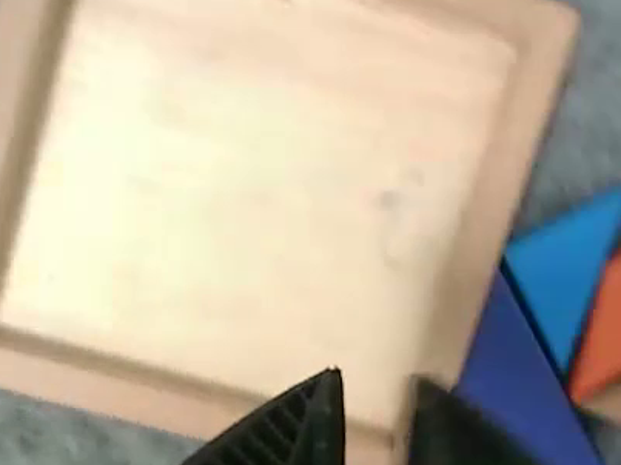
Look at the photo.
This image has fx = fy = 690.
Q: What is the direct line distance between point (495, 147) and the dark blue triangle seen at (523, 391) (cm)? Just the number.
A: 6.2
Q: What distance is point (447, 370) from the camera at (cm)? Just the number.
A: 16.7
Q: How distant is point (157, 251) from point (273, 385) (cm)? Just the number.
A: 4.3
Q: Could you estimate how far the dark blue triangle seen at (523, 391) is from the camera (cm)? Just the number.
A: 16.8
Q: Need depth of point (273, 385) from the camera. In cm, please. Just the number.
A: 17.6
Q: Given 10 centimeters, is point (495, 147) nearer the camera than that?
A: no
Q: Report the point-to-point distance between point (447, 370) and point (156, 65). In cm, please. Just the number.
A: 10.0
